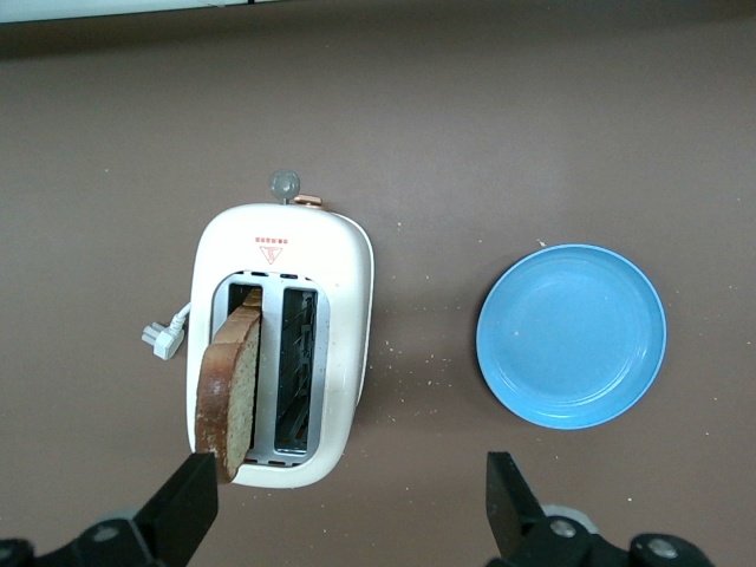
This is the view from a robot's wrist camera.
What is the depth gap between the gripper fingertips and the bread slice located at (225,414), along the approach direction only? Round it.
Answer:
approx. 11 centimeters
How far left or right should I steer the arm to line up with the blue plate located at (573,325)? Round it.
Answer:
22 centimeters to the right
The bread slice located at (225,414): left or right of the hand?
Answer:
left
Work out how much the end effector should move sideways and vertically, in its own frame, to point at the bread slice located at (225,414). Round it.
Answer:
8 centimeters to the left and 2 centimeters down
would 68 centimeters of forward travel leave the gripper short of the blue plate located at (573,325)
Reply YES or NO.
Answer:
NO
